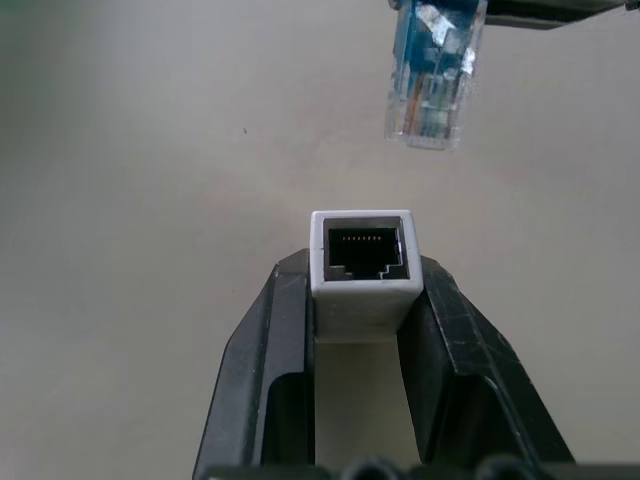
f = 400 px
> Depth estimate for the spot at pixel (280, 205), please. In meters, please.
In camera coordinates, the spot at pixel (280, 205) has a depth of 0.121m.
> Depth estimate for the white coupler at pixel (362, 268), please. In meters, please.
In camera coordinates, the white coupler at pixel (362, 268) has a depth of 0.079m.
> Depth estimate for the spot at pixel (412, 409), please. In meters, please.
In camera coordinates, the spot at pixel (412, 409) has a depth of 0.077m.
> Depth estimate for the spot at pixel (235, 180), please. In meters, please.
In camera coordinates, the spot at pixel (235, 180) has a depth of 0.123m.
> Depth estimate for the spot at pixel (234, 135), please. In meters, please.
In camera coordinates, the spot at pixel (234, 135) has a depth of 0.131m.
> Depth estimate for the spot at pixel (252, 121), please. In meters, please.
In camera coordinates, the spot at pixel (252, 121) has a depth of 0.134m.
